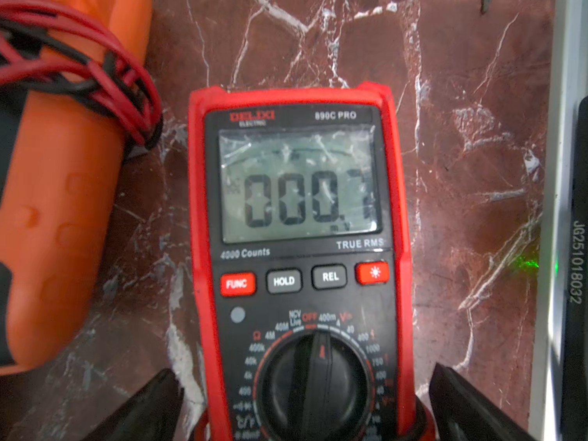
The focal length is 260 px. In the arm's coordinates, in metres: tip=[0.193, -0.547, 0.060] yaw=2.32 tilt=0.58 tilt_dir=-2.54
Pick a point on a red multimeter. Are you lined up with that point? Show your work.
Red multimeter: at (301, 235)
Where the gripper would land: (305, 378)
Error right in the image ≈ -0.002 m
Error up in the image ≈ 0.048 m
Image right, in the arm's axes = (cos(yaw), sin(yaw)) = (cos(2.32), sin(2.32)) = (-0.681, 0.732)
Image up, in the arm's axes = (-sin(yaw), cos(yaw)) = (-0.732, -0.681)
Move = error right × image right + error up × image up = -0.002 × (-0.681, 0.732) + 0.048 × (-0.732, -0.681) = (-0.034, -0.034) m
New position = tip + move = (0.193, -0.547) + (-0.034, -0.034) = (0.159, -0.581) m
Length of the move = √((-0.034)² + (-0.034)²) = 0.048 m
Lined up (within 0.02 m)? 0.048 ≥ 0.02, so no
